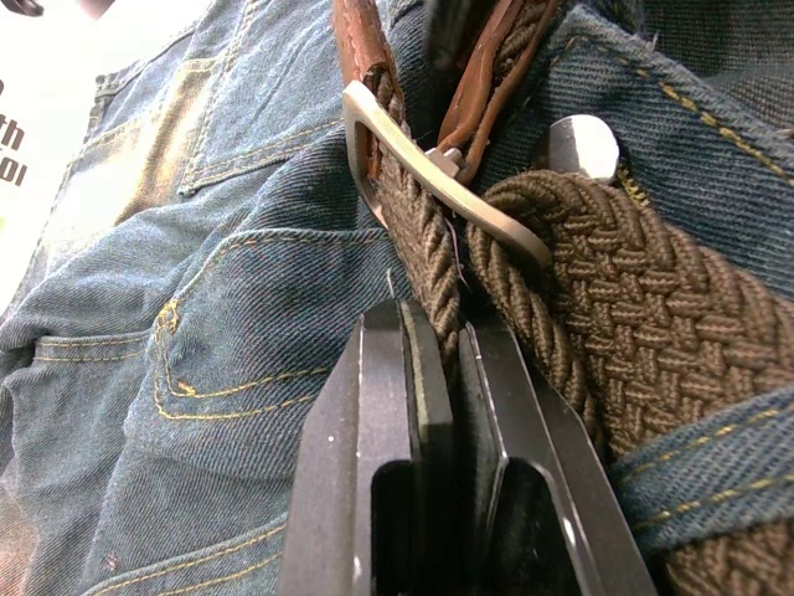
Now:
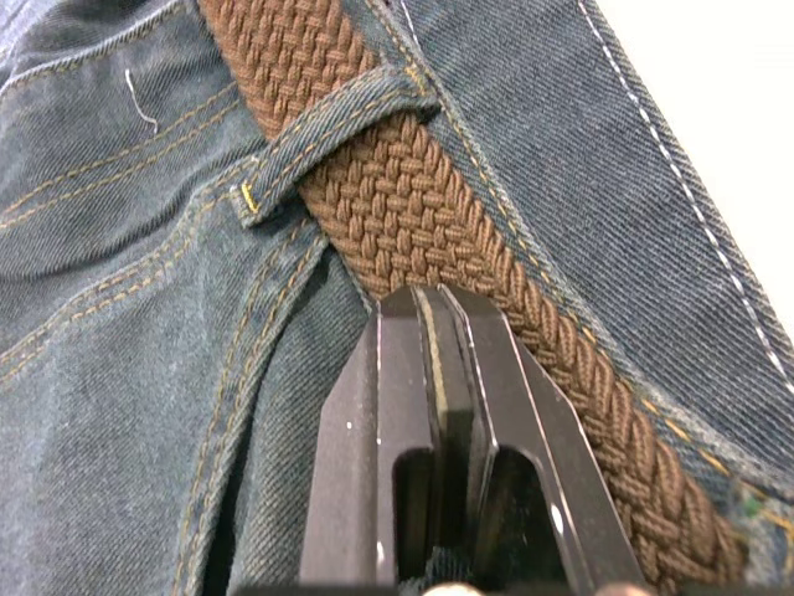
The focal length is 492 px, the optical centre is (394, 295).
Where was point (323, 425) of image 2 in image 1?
on the gripper
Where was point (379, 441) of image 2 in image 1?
moved
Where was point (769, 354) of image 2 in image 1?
out of view
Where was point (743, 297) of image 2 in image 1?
out of view
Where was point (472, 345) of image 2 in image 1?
moved
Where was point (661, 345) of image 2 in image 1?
out of view
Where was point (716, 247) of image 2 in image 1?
out of view
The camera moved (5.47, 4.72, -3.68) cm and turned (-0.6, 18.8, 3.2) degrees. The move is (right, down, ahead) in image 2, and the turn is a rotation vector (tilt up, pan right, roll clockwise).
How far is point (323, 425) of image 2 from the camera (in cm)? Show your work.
Match in image 1: it moves with the camera, so can't triangulate
Depth by eye ≈ 6.0 cm
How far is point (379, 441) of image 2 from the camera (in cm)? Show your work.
Match in image 1: it moved, so can't triangulate
Depth by eye ≈ 5.7 cm
